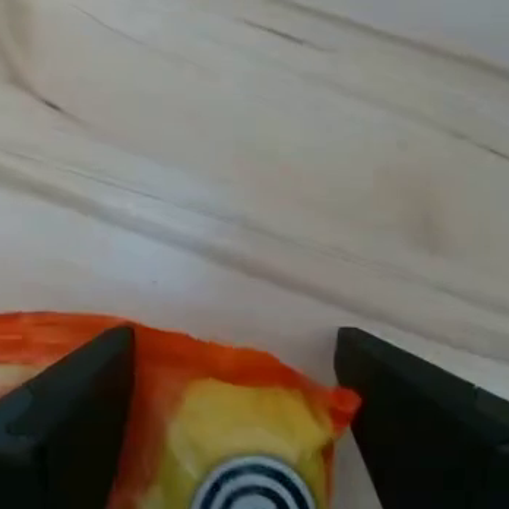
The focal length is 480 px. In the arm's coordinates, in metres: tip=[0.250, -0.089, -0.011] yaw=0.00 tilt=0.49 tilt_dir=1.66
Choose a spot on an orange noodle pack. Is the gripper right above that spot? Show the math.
Orange noodle pack: at (236, 424)
Spot straight below the gripper: (236, 350)
Offset right in the picture ≈ -0.001 m
Offset up in the picture ≈ -0.012 m
Picture right, in the arm's axes = (cos(yaw), sin(yaw)) = (cos(0.00), sin(0.00)) = (1.000, 0.000)
Picture up, in the arm's axes = (-sin(yaw), cos(yaw)) = (0.000, 1.000)
Move = offset right · picture right + offset up · picture up = -0.001 · (1.000, 0.000) + (-0.012) · (0.000, 1.000) = (-0.001, -0.012) m
Target = tip + move = (0.250, -0.089) + (-0.001, -0.012) = (0.249, -0.101) m
Length of the move = √((-0.001)² + (-0.012)²) = 0.012 m
Lined up (within 0.02 m)? 0.012 < 0.02, so yes
